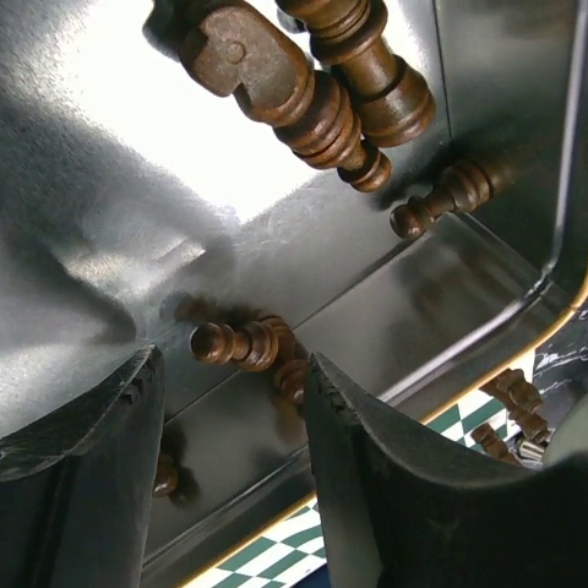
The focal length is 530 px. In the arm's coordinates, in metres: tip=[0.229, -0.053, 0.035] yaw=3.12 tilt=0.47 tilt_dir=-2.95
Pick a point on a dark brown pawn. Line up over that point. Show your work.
Dark brown pawn: at (391, 94)
Going straight down, the gripper lands at: (224, 351)
Gap right in the image ≈ 0.038 m
Gap up in the image ≈ 0.070 m
Image right, in the arm's axes = (cos(yaw), sin(yaw)) = (cos(3.12), sin(3.12)) = (-1.000, 0.022)
Image up, in the arm's axes = (-sin(yaw), cos(yaw)) = (-0.022, -1.000)
Move = gap right × image right + gap up × image up = 0.038 × (-1.000, 0.022) + 0.070 × (-0.022, -1.000) = (-0.040, -0.069) m
Goal = tip + move = (0.229, -0.053) + (-0.040, -0.069) = (0.189, -0.122) m
Distance to move = √((-0.040)² + (-0.069)²) = 0.080 m
Already lined up (within 0.02 m)? 0.080 ≥ 0.02, so no
